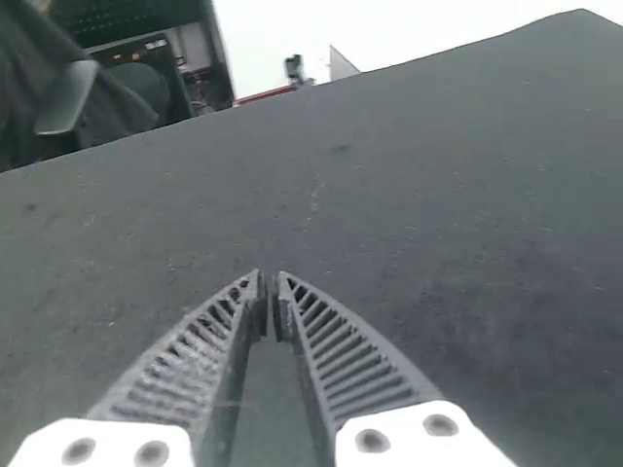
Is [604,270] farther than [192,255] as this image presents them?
No

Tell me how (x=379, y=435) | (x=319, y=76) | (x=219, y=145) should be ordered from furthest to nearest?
(x=319, y=76)
(x=219, y=145)
(x=379, y=435)

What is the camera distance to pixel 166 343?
10.6 cm

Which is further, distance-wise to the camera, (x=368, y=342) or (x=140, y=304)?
(x=140, y=304)

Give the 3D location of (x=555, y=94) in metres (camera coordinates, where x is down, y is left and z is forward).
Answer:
(-0.112, -0.209, 0.371)

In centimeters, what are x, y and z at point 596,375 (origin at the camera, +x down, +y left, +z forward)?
(6.8, -13.5, 20.4)

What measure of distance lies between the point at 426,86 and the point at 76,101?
67.6 centimetres

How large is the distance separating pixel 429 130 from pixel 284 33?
1.569 metres

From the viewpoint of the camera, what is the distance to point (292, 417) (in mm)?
208

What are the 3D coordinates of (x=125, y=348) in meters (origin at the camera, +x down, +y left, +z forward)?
(0.067, 0.101, 0.247)

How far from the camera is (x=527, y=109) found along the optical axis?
1.184 feet

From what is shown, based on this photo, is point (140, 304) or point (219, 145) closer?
point (140, 304)

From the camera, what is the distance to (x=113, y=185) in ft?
1.179

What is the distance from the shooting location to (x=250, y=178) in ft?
1.126

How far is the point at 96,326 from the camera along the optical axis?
261 millimetres

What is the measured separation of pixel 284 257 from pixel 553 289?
15.3cm

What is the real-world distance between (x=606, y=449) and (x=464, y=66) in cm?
34.6

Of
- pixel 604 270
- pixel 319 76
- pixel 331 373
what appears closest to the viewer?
pixel 331 373

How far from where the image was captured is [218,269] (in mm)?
280

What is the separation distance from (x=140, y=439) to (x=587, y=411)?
198 mm

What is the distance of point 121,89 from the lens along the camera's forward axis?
100.7 cm

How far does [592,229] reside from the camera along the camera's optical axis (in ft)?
0.871

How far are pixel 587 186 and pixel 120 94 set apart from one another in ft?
3.205
